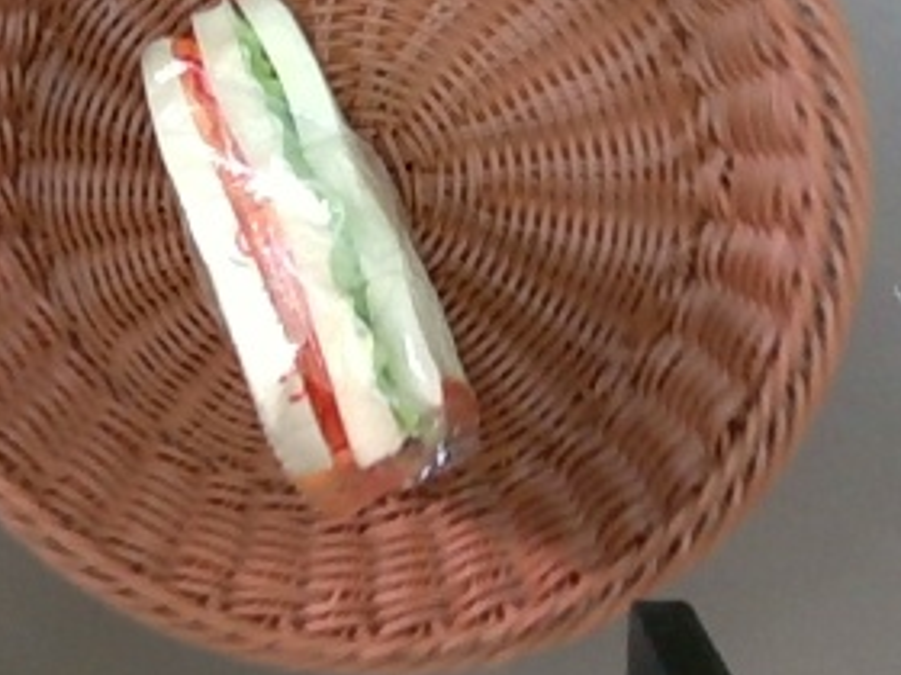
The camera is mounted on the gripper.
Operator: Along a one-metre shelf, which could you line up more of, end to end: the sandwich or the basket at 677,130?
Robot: the sandwich
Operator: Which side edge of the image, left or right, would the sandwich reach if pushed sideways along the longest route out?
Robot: right
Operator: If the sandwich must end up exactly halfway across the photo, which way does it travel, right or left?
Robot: right
